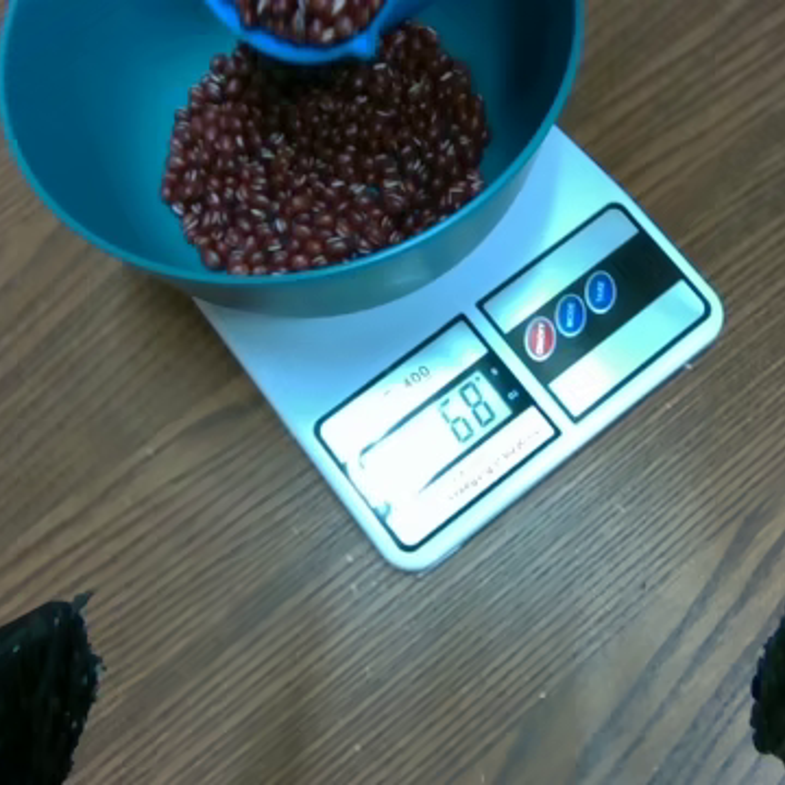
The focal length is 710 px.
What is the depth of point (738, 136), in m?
0.297
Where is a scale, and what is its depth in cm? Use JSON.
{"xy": [611, 328], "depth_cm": 25.6}
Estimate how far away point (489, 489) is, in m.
0.242
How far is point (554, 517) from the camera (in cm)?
25.3
